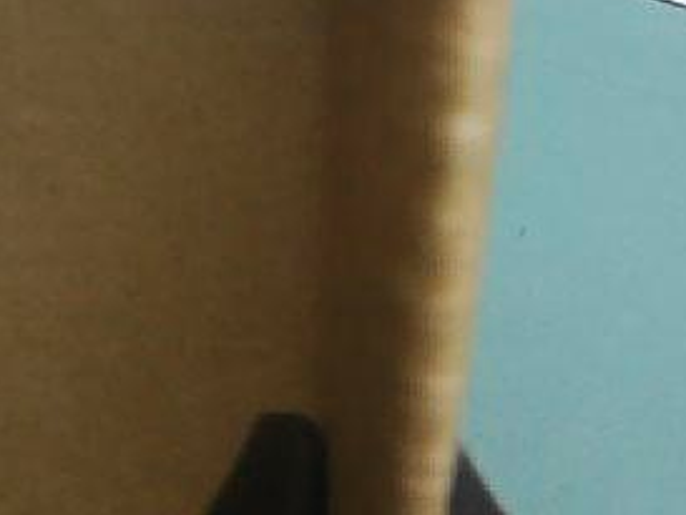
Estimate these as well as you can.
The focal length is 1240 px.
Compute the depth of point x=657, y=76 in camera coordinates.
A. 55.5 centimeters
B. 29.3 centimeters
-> A. 55.5 centimeters
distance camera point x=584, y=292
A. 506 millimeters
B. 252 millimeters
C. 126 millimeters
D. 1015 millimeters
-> A. 506 millimeters
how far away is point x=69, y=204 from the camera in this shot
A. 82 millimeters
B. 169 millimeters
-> B. 169 millimeters
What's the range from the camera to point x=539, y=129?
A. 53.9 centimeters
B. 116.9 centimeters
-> A. 53.9 centimeters
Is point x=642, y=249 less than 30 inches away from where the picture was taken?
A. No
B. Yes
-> B. Yes
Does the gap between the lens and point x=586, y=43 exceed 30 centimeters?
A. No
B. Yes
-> B. Yes
